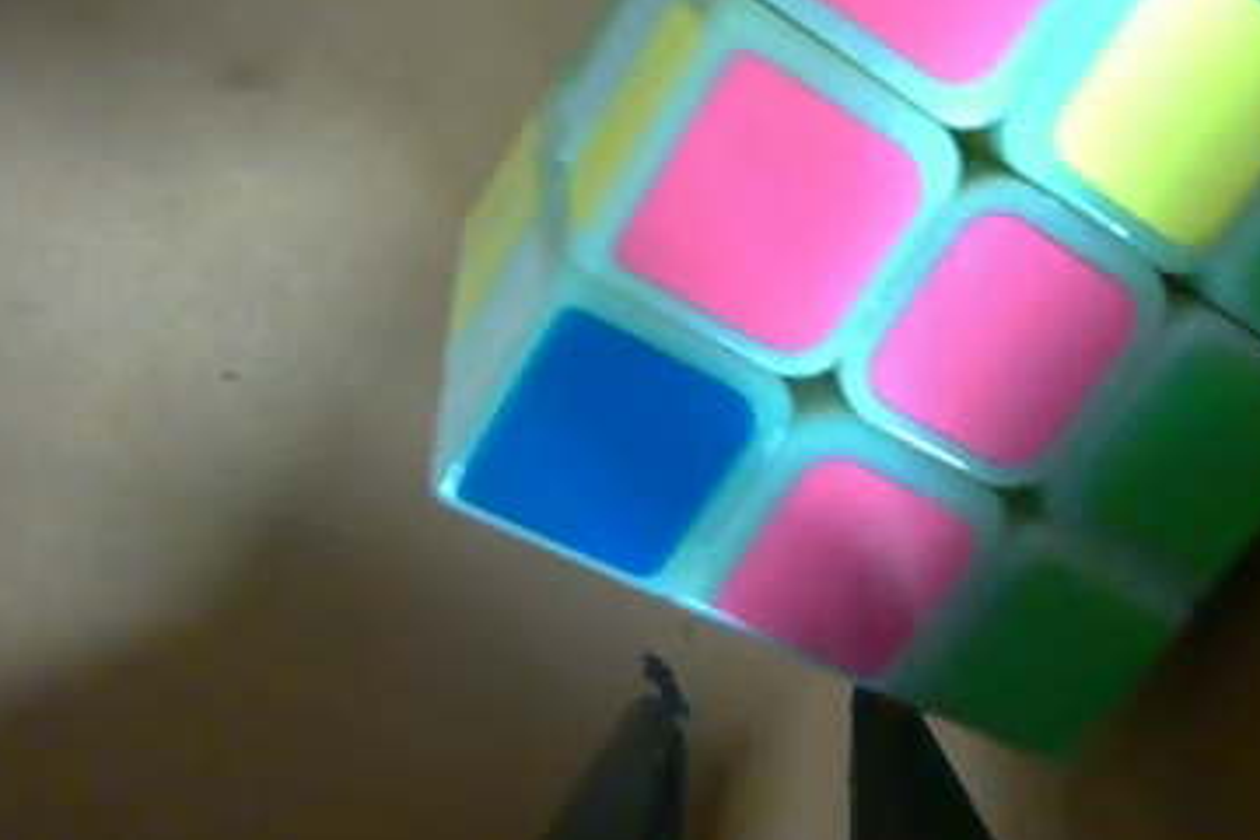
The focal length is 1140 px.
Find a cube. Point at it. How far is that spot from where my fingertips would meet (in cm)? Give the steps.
Where the fingertips would meet: pixel (733, 756), depth ≈ 9.5 cm
Cube: pixel (1020, 309), depth ≈ 7.2 cm
Forward = object depth - fingertip depth = 7.2 - 9.5 = -2.3 cm
Right of the fingertips ≈ 1.8 cm
Down from the fingertips ≈ -3.7 cm
Distance = √(forward² + right² + down²) = √((-2.3)² + 1.8² + (-3.7)²) = 4.7 cm
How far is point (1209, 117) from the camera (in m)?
0.069
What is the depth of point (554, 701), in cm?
15.0
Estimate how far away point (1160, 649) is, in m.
0.085
